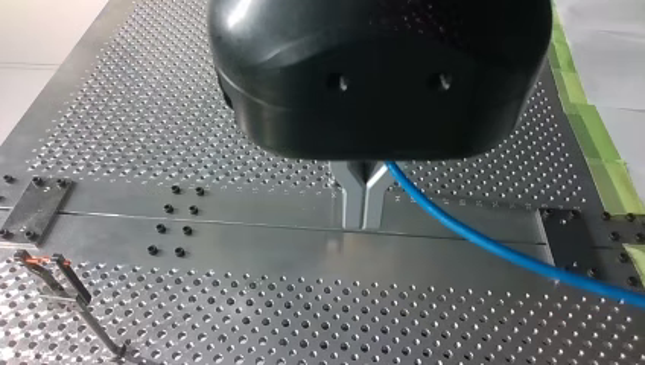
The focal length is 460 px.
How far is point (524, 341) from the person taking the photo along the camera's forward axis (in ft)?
1.510

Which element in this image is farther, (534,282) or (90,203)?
(90,203)

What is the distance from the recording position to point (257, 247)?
0.525 m

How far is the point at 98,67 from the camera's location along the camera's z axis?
29.13 inches

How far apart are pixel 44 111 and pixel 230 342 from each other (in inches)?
18.22

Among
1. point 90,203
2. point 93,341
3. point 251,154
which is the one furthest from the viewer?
point 251,154

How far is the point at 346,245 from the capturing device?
1.736 ft

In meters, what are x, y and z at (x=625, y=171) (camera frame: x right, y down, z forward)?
(0.395, -0.034, 0.613)

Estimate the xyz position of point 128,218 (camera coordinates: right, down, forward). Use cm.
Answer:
(-23.5, 2.5, 54.7)

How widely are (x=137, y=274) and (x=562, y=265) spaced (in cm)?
46.2

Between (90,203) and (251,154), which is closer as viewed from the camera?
(90,203)

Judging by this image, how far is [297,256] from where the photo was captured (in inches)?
20.42

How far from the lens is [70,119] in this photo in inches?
25.95

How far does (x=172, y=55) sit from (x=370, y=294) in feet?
1.735

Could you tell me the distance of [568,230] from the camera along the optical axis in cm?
54.3

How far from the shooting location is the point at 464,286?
0.498 metres

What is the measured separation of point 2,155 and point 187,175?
0.825ft

